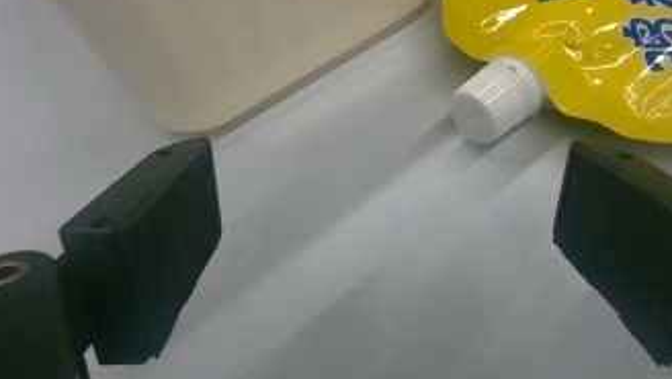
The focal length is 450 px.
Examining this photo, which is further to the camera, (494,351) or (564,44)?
(564,44)

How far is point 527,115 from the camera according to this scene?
13.5 centimetres

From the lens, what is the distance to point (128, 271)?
0.070 metres

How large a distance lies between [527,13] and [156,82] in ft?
0.415

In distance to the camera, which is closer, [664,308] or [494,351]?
[664,308]

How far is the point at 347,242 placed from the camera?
133mm

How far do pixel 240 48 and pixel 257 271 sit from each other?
72mm

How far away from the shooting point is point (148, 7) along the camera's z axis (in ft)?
0.397

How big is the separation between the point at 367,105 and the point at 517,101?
0.054 m

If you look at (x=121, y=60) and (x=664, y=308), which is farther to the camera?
(x=121, y=60)

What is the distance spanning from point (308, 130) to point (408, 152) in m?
0.038

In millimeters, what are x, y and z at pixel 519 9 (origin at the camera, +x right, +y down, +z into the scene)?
(65, -64, 153)

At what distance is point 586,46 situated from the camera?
5.39 inches

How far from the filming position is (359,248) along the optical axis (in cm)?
13.1

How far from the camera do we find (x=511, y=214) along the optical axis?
0.129 m

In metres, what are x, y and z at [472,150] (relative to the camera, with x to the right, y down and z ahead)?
(0.045, -0.013, 0.144)

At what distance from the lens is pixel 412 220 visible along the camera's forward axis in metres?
0.133

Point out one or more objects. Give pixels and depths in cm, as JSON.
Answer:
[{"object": "yellow pouch", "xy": [632, 31], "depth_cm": 13.6}, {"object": "white tray", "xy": [224, 23], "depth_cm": 13.8}]
